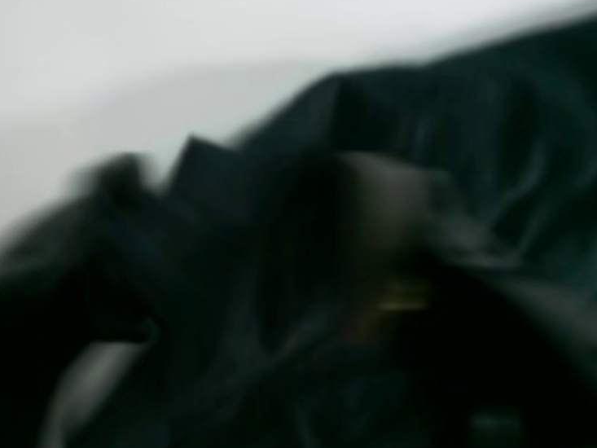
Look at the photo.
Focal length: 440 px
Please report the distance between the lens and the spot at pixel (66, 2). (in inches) About 4.2 inches.
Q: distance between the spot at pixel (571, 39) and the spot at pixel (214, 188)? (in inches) About 4.5 inches.
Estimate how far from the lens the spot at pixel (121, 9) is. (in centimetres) About 11.2 centimetres.
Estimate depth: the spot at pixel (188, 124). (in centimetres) About 12.1 centimetres.
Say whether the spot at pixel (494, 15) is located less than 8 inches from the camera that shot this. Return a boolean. True
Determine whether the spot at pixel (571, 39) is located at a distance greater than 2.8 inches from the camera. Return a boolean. True
